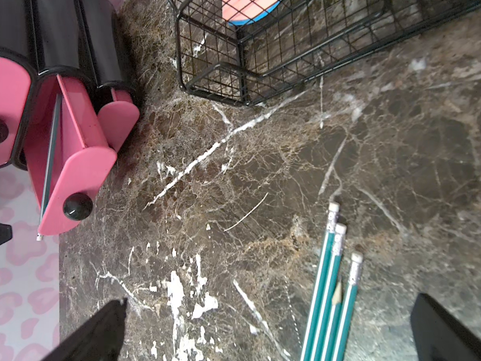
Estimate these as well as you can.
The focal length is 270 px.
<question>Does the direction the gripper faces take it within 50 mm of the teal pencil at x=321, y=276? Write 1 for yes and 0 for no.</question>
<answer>0</answer>
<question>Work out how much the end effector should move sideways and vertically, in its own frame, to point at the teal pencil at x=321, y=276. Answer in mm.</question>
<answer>44 mm right, 66 mm down</answer>
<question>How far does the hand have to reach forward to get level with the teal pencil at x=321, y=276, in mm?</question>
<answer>approx. 77 mm</answer>
